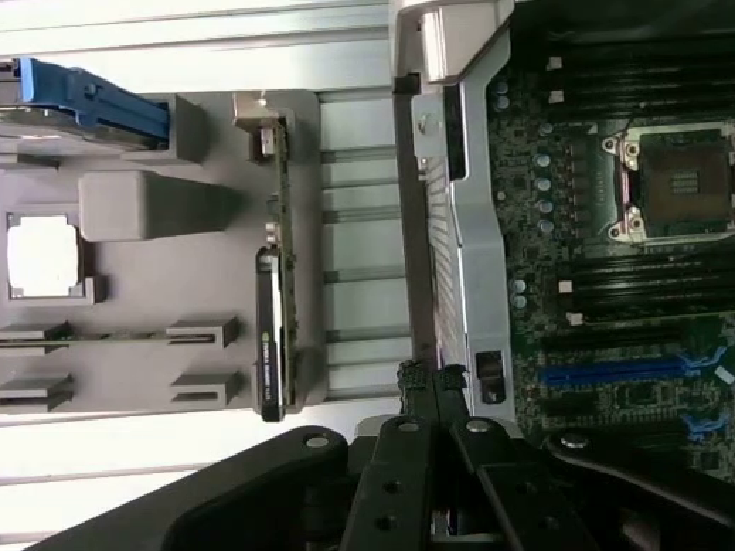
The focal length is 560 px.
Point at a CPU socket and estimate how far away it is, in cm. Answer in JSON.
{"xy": [683, 183], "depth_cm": 35.1}
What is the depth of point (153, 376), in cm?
36.2
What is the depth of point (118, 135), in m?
0.280
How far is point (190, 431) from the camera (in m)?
0.373
